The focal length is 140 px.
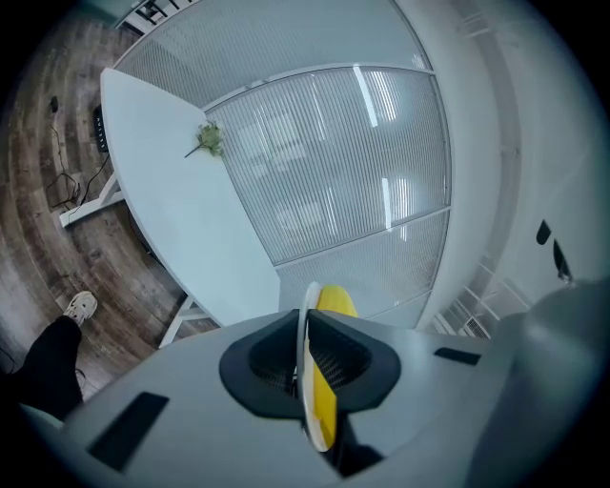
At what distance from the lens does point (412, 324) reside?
1.909 metres

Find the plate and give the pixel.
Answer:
(305, 364)

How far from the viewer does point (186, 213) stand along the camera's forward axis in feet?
1.174

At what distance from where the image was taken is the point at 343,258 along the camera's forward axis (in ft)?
3.481

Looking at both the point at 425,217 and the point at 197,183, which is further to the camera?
the point at 425,217

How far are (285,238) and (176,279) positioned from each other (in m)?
0.701

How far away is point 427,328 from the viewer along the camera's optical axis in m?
2.102

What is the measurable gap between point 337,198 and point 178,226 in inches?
31.47

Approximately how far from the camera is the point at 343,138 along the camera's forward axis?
0.694m

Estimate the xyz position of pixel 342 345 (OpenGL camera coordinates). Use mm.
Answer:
(21, -58, -70)

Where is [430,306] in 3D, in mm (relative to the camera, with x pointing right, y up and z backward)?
(1923, -988, -1698)

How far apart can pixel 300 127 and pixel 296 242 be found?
0.697 metres

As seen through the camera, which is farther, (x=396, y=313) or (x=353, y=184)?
(x=396, y=313)

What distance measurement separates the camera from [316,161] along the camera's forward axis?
74.4 cm

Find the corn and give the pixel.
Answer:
[328,401]

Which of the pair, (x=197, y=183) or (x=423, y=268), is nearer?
(x=197, y=183)

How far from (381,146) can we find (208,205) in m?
0.982

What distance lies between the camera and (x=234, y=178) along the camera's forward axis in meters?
0.732

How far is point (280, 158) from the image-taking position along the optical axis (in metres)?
0.717
